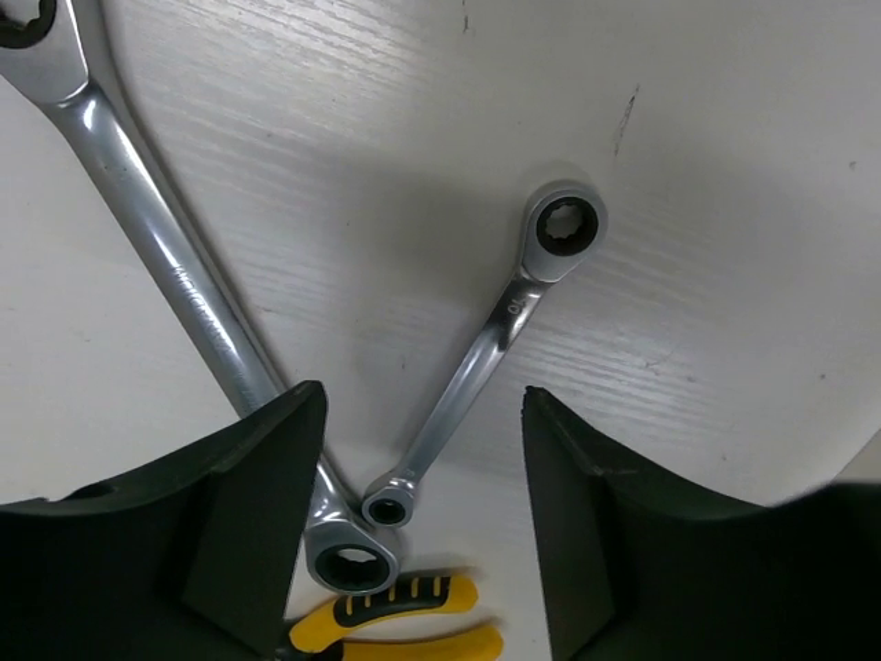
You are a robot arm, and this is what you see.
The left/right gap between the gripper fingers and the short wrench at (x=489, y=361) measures 2.1 cm right.
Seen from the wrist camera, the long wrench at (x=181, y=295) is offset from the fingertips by 7.0 cm left.
